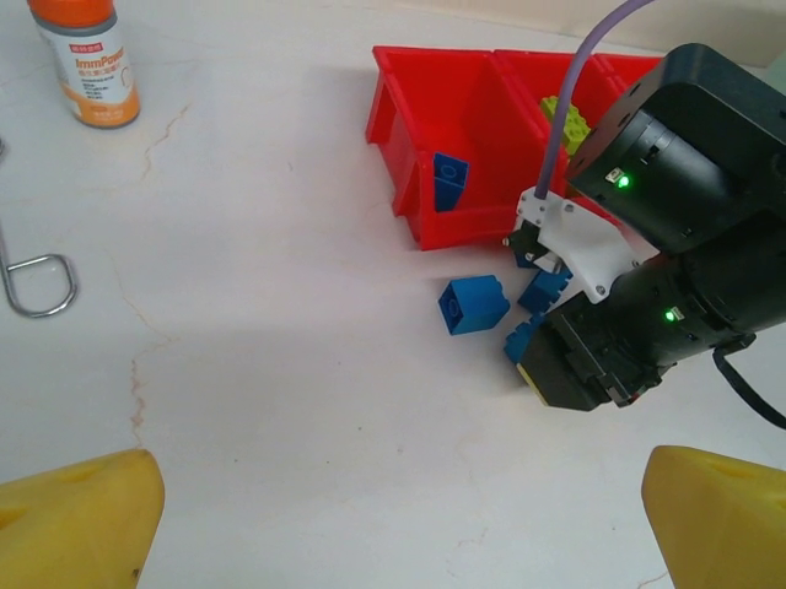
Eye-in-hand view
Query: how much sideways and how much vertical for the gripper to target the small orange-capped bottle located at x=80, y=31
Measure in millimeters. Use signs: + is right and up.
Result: [-219, 93]
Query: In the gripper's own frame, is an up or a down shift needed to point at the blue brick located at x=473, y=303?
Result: down
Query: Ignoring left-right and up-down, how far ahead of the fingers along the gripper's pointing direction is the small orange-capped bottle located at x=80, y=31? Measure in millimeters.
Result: 303
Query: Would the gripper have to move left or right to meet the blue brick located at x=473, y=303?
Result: right
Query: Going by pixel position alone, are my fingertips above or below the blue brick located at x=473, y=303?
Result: below
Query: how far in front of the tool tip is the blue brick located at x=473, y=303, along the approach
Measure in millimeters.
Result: 247
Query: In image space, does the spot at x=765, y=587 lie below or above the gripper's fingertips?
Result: below
